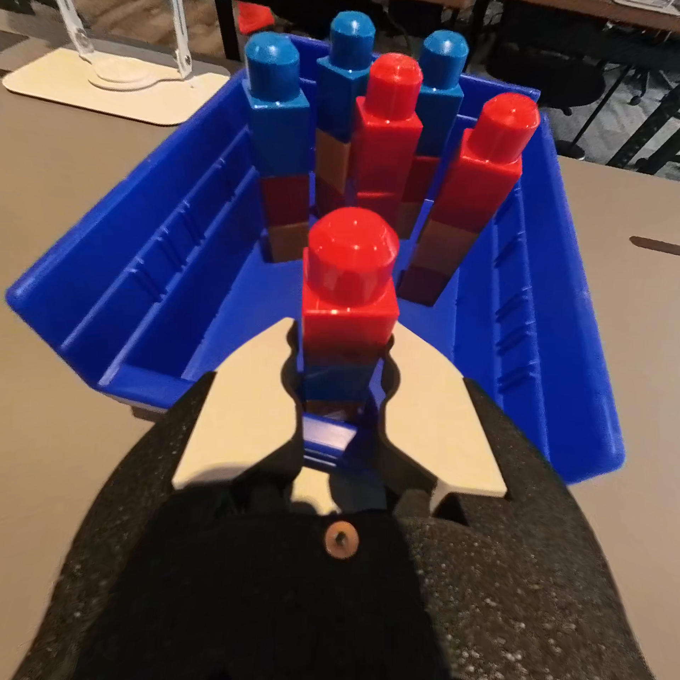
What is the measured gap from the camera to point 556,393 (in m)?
0.121

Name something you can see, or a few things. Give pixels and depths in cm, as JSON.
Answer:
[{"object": "red-topped three-block tower", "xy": [349, 309], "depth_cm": 9.2}, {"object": "blue bin", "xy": [154, 279], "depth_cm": 15.7}]

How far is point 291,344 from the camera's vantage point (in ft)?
0.385

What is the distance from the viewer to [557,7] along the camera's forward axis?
0.984m

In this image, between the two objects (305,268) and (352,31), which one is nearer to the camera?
(305,268)

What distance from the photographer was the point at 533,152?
0.199 m

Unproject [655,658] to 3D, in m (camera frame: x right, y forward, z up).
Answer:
(0.176, 0.159, -0.178)

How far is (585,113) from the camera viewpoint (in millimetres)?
2290

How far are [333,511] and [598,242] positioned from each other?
1.382 feet

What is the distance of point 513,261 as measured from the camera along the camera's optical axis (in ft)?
0.594

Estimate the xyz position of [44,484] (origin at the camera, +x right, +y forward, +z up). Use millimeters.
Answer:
(-164, 158, -80)

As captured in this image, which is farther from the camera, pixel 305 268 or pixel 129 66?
pixel 129 66

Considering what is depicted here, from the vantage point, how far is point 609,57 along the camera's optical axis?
3.642ft

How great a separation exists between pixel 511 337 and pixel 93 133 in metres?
0.455

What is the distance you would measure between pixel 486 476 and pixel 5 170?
0.451 meters

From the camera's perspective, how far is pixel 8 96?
32.9 cm

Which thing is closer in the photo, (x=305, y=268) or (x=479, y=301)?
(x=305, y=268)

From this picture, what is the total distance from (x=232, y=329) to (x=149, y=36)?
3.436m
